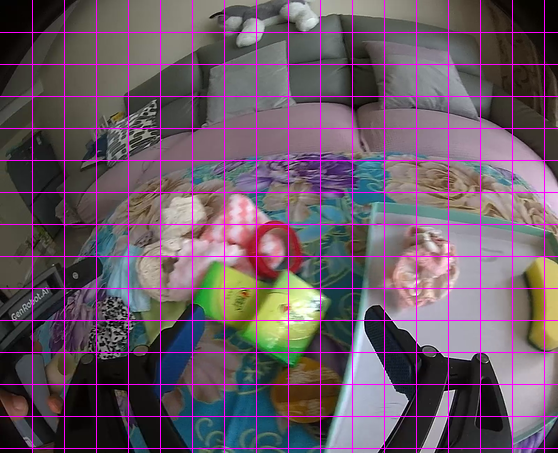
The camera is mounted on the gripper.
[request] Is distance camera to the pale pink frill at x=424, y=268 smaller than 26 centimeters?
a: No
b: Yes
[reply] b
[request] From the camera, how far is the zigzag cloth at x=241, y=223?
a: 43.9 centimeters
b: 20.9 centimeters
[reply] b
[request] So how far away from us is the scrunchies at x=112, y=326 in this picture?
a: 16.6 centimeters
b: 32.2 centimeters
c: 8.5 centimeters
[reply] a
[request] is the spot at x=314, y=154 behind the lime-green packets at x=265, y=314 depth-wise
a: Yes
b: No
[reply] a
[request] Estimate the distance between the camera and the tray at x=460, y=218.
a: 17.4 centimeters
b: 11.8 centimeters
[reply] a
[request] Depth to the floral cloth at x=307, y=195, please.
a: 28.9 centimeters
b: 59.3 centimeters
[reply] a
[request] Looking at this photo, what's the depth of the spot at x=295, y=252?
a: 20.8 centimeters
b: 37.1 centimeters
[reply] a
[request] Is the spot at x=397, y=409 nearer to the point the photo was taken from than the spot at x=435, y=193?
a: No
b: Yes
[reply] b
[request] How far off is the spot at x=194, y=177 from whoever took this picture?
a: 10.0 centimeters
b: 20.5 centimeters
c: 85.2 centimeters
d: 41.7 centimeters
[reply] d
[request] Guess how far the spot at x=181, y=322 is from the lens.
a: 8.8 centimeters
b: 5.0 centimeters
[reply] a
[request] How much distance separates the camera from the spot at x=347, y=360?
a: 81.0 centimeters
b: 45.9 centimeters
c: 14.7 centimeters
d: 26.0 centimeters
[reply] c
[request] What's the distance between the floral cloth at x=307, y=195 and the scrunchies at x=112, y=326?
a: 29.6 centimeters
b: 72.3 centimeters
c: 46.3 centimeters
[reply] a
